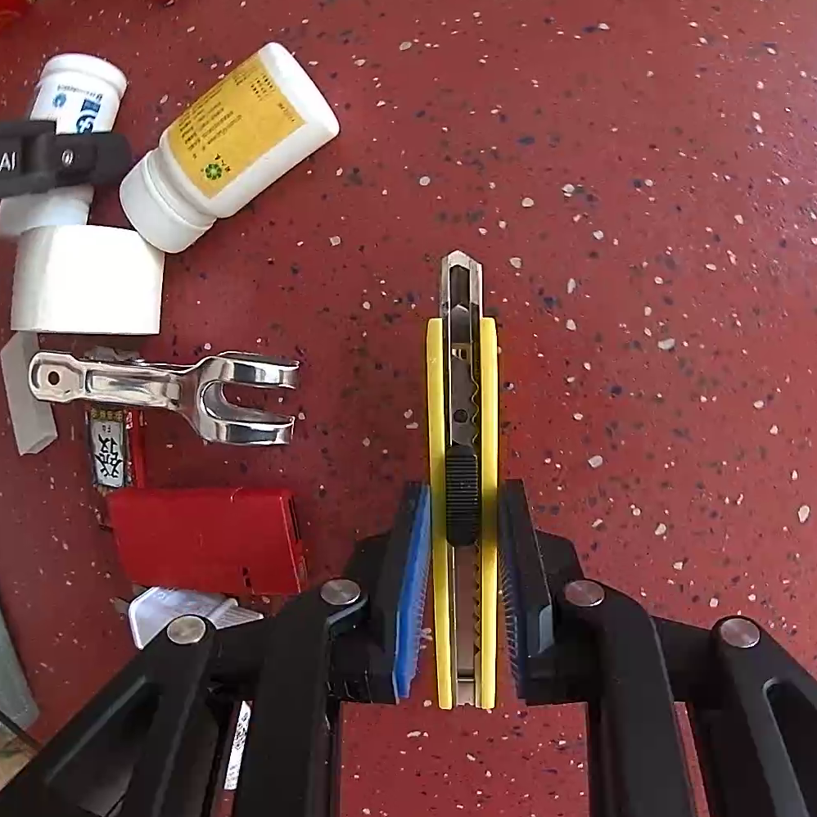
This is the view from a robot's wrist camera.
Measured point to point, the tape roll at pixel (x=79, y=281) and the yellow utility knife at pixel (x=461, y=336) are 14 centimeters apart.
